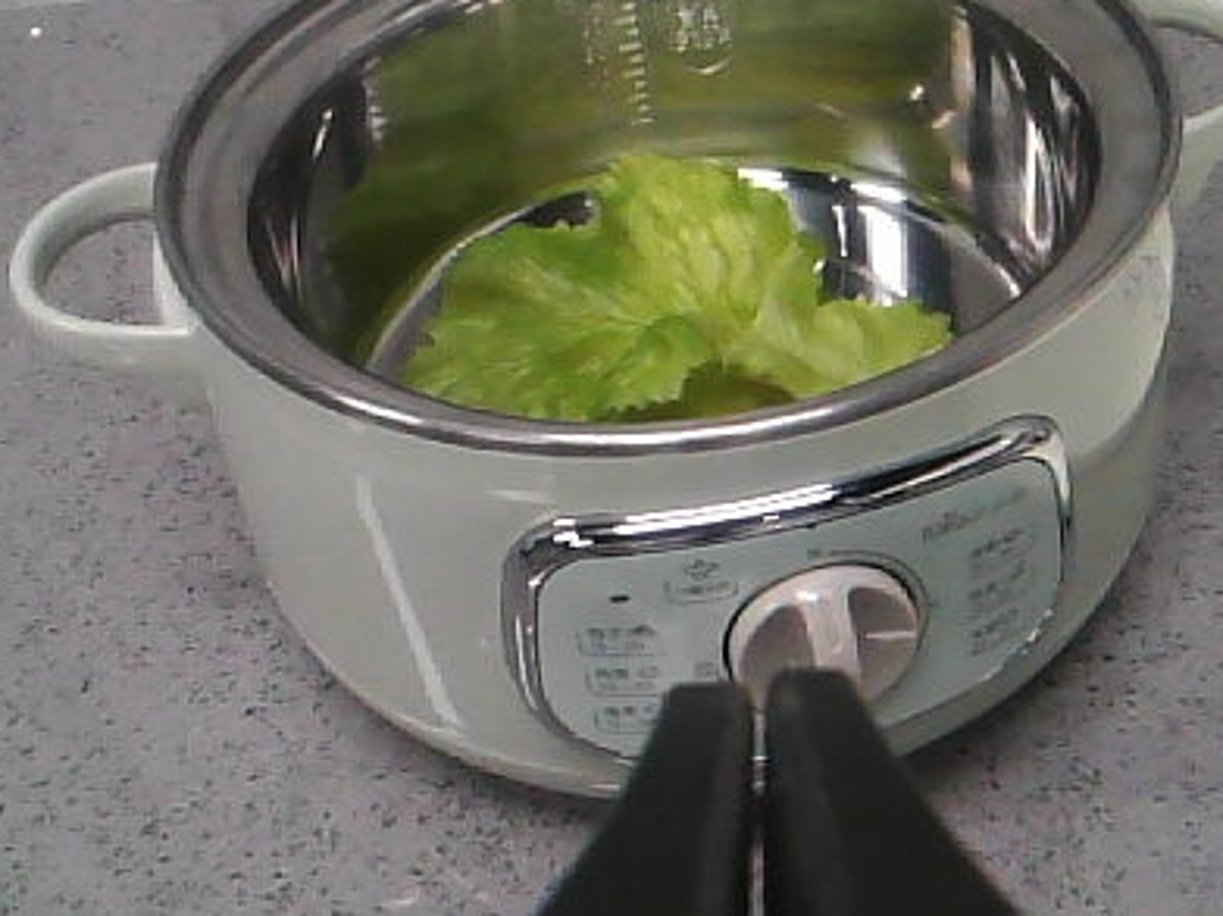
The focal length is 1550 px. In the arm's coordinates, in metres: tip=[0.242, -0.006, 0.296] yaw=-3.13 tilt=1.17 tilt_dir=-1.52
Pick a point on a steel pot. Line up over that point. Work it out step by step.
Steel pot: pixel (952, 98)
Spot straight below the gripper: below the image
Gap right in the image ≈ 0.051 m
Gap up in the image ≈ 0.303 m
Image right, in the arm's axes = (cos(yaw), sin(yaw)) = (cos(-3.13), sin(-3.13)) = (-1.000, -0.012)
Image up, in the arm's axes = (-sin(yaw), cos(yaw)) = (0.012, -1.000)
Move = gap right * image right + gap up * image up = 0.051 * (-1.000, -0.012) + 0.303 * (0.012, -1.000) = (-0.047, -0.304) m
New position = tip + move = (0.242, -0.006) + (-0.047, -0.304) = (0.195, -0.310) m
Distance to move = sqrt((-0.047)^2 + (-0.304)^2) = 0.308 m
Lined up before moving (within 0.02 m)? 0.308 >= 0.02, so no
